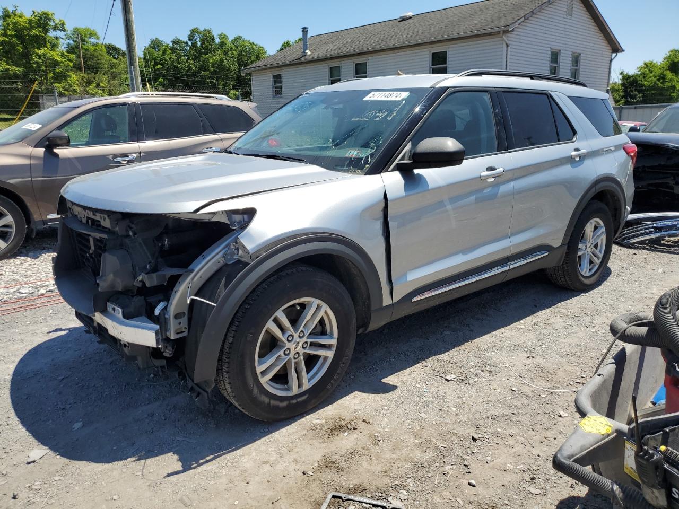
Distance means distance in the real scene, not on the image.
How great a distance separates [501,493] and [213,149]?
11.2 feet

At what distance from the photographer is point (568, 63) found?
951 inches

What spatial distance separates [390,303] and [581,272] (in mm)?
2588

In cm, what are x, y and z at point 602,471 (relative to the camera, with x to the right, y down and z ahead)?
(101, 83, 200)

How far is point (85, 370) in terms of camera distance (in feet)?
12.0

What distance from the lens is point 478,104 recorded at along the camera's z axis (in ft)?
13.0

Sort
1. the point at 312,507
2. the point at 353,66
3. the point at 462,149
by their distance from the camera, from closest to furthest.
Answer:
the point at 312,507 → the point at 462,149 → the point at 353,66

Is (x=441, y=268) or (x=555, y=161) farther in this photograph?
(x=555, y=161)

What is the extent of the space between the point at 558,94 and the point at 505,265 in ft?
5.84

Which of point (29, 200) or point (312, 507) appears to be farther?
point (29, 200)

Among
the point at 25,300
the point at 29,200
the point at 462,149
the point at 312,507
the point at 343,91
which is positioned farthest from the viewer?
the point at 29,200

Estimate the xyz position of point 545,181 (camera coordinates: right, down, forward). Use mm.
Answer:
(1685, -602, 4297)

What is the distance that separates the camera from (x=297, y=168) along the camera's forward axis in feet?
10.8

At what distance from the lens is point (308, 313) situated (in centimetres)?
293

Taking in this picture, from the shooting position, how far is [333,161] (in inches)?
135

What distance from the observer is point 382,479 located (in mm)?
2566

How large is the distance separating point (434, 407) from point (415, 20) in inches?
1009

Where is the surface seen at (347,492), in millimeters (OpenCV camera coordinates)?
(39, 1129, 2488)

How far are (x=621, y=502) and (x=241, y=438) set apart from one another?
74.6 inches

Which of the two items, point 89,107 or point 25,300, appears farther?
point 89,107

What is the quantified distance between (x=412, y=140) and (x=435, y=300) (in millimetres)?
1111

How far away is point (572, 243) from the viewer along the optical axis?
475cm

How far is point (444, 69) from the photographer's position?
72.0ft
